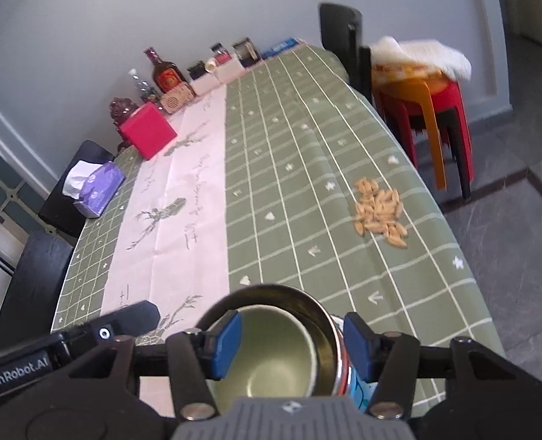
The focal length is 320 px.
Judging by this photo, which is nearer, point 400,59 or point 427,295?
point 427,295

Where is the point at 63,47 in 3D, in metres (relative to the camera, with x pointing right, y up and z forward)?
(-0.802, 0.671, 0.917)

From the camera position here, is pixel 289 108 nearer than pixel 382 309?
No

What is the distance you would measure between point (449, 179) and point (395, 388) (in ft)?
4.599

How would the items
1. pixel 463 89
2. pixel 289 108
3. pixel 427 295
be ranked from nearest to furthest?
pixel 427 295 → pixel 289 108 → pixel 463 89

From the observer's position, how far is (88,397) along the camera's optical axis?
5.4 cm

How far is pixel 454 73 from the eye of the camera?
32.07 inches

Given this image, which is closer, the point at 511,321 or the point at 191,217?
the point at 191,217

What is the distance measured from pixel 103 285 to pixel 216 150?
37.3 centimetres

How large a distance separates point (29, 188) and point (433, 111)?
1957 millimetres

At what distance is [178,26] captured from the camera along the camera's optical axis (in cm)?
96.0

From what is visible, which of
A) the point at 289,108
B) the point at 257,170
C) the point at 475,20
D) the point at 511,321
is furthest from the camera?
the point at 475,20

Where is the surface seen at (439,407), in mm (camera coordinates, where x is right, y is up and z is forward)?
(33, -37, 50)

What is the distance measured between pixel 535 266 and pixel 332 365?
1088 mm

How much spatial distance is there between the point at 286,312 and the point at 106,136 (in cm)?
129.2

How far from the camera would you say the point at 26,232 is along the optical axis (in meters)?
1.693

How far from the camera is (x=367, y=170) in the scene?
439 mm

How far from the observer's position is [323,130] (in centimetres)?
55.4

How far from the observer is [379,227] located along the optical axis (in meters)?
0.365

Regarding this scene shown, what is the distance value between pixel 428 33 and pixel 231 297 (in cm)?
130.7

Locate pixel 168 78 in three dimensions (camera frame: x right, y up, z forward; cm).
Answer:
(-36.9, 50.5, 103.5)

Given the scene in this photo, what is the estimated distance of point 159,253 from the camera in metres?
0.547

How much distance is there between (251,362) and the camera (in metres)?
0.223
